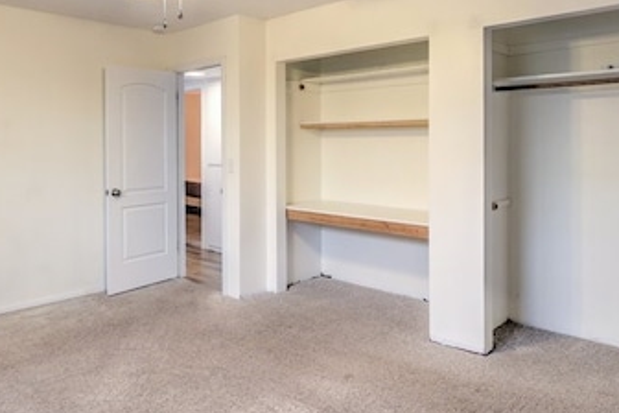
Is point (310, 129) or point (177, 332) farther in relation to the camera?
point (310, 129)

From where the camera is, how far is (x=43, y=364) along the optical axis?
3.20 m

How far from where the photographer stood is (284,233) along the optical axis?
183 inches

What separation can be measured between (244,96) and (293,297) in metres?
1.73

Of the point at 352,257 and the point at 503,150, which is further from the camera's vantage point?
the point at 352,257

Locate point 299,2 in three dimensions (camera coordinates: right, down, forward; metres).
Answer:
(-0.08, -1.54, 3.89)

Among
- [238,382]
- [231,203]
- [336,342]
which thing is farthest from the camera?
[231,203]

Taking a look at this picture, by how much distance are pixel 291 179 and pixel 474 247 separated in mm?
1937

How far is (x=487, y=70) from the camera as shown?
3220mm

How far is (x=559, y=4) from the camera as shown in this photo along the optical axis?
2853 mm

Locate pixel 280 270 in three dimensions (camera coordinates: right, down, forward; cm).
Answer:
(-25, 54, 465)

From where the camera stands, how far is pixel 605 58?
3.40m

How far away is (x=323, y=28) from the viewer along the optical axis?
13.1ft

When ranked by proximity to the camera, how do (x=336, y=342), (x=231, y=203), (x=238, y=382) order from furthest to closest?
(x=231, y=203)
(x=336, y=342)
(x=238, y=382)

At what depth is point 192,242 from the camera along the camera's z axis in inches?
282

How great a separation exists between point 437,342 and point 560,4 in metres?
2.18

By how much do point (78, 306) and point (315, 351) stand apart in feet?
6.82

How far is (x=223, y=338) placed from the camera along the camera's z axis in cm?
361

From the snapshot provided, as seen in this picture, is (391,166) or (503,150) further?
(391,166)

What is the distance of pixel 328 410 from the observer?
2682 millimetres

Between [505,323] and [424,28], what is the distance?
2.16m

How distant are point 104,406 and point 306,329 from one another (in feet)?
4.90

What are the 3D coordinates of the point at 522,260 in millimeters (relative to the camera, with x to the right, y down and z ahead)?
(1526, 378, 3876)
